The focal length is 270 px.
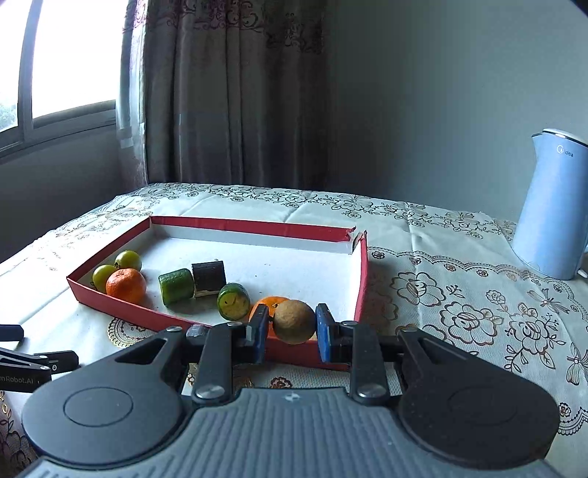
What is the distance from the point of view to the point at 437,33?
2.352 ft

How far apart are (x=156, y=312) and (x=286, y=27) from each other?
123.0 centimetres

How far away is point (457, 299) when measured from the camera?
0.266m

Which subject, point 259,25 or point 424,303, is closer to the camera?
point 424,303

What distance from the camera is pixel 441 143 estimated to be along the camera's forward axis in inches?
35.26

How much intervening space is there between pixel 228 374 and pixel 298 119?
1.228 metres

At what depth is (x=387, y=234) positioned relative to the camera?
16.33 inches

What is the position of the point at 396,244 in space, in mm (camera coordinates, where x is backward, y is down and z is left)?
(-385, -1, -156)

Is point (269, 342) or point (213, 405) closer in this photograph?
point (213, 405)

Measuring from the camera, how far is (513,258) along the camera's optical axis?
0.340 metres

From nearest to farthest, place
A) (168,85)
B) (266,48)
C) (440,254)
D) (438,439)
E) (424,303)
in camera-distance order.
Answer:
1. (438,439)
2. (424,303)
3. (440,254)
4. (168,85)
5. (266,48)

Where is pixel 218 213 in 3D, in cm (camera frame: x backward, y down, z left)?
(-48.8, -5.8, 13.2)

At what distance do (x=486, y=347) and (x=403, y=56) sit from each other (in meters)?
1.125

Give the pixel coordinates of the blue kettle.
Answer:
[548,206]

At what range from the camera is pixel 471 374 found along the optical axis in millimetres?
54

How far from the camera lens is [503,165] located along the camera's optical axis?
729 mm

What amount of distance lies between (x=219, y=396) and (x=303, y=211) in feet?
1.461

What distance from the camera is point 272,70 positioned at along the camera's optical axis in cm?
96.9
